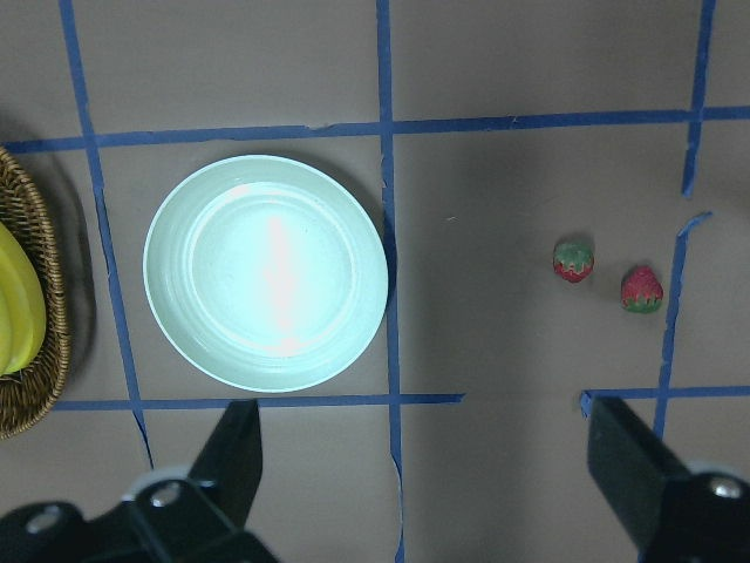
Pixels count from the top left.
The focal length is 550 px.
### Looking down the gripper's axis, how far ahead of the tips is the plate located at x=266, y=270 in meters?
0.302 m

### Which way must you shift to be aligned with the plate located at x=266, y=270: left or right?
left

